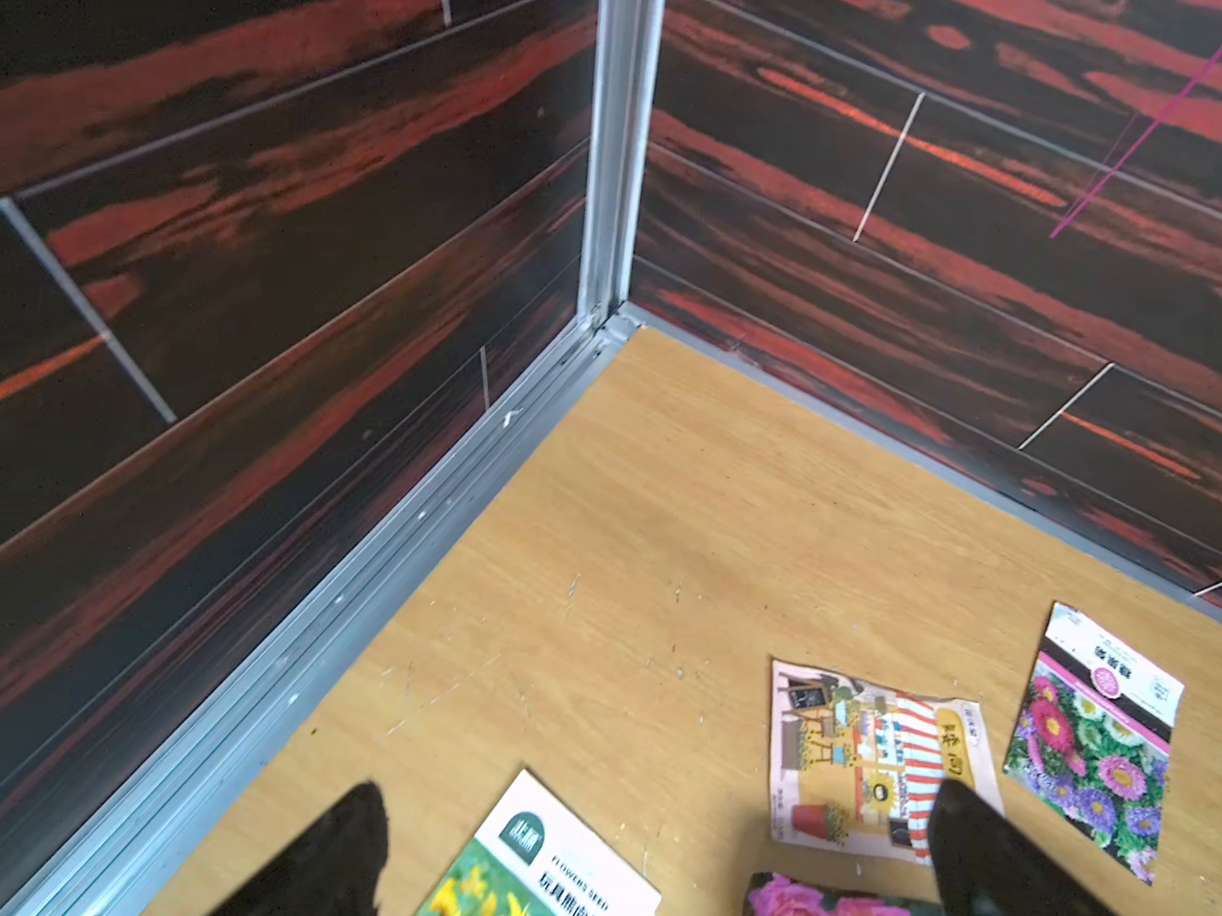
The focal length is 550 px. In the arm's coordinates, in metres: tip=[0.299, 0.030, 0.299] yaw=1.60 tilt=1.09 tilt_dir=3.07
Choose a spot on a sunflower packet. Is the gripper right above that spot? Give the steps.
Sunflower packet: at (522, 899)
Spot straight below the gripper: (554, 882)
Offset right in the image ≈ -0.019 m
Offset up in the image ≈ -0.008 m
Image right, in the arm's axes = (cos(yaw), sin(yaw)) = (cos(1.60), sin(1.60)) = (-0.029, 1.000)
Image up, in the arm's axes = (-sin(yaw), cos(yaw)) = (-1.000, -0.029)
Move = offset right × image right + offset up × image up = -0.019 × (-0.029, 1.000) + (-0.008) × (-1.000, -0.029) = (0.009, -0.019) m
New position = tip + move = (0.299, 0.030) + (0.009, -0.019) = (0.308, 0.011) m
Distance to move = √(0.009² + (-0.019)²) = 0.021 m
Lined up (within 0.02 m)? 0.021 ≥ 0.02, so no
